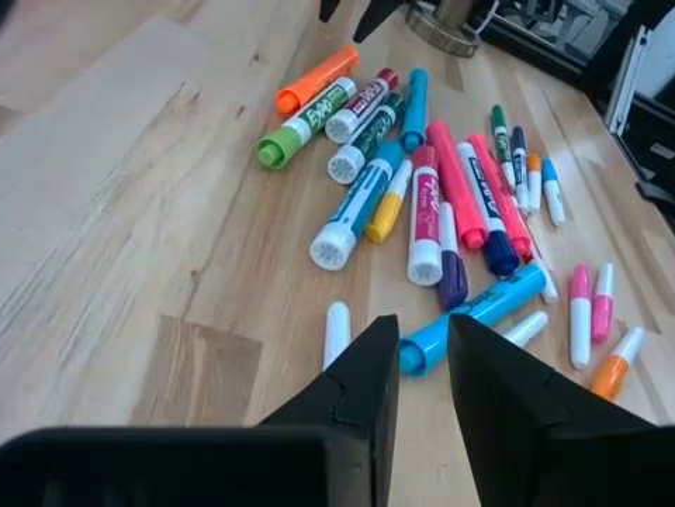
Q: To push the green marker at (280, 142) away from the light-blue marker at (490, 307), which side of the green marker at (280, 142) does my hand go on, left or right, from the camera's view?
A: right
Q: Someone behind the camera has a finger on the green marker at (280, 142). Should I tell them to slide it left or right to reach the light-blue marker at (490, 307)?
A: right
